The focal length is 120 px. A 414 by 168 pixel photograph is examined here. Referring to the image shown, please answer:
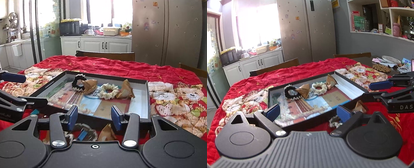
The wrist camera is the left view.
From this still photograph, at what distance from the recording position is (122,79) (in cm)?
42.4

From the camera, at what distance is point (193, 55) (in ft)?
3.825

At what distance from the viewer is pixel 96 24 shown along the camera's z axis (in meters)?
2.186

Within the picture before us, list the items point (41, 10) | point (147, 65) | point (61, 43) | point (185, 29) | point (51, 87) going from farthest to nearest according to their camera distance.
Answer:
point (61, 43)
point (41, 10)
point (185, 29)
point (147, 65)
point (51, 87)

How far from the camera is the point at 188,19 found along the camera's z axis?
1.016 m

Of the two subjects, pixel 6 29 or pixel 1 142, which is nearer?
pixel 1 142

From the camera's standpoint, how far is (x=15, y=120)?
110 mm

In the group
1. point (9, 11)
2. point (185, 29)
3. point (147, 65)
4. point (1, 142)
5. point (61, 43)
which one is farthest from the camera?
point (9, 11)

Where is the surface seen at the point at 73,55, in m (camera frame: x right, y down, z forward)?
(-0.548, -0.539, 2.170)

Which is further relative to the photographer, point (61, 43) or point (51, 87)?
point (61, 43)

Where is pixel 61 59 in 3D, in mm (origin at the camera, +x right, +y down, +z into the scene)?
(-259, -151, 724)

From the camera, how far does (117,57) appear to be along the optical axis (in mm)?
896

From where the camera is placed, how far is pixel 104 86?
1.286 ft

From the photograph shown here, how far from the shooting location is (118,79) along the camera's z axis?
1.405ft

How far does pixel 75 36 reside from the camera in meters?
1.989

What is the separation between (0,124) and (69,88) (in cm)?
26.5

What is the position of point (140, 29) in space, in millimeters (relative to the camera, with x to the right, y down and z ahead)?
(442, -638, 1293)

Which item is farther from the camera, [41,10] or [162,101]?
[41,10]

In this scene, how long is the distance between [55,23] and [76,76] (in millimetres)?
2182

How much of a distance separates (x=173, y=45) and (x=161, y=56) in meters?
0.210

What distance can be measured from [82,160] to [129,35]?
6.557ft

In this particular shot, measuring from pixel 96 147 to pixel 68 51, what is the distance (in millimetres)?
2309

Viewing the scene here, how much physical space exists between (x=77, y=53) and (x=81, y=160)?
0.947m
